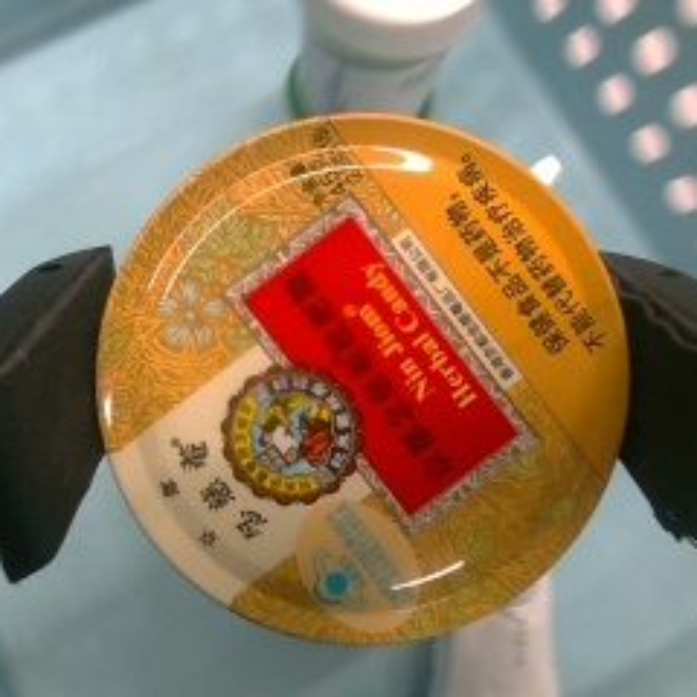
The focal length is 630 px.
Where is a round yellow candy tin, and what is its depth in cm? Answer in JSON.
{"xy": [364, 352], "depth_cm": 7.6}
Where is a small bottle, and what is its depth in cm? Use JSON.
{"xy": [378, 42], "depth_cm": 12.4}
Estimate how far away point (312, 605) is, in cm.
7.7
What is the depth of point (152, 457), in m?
0.077
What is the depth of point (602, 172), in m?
0.169
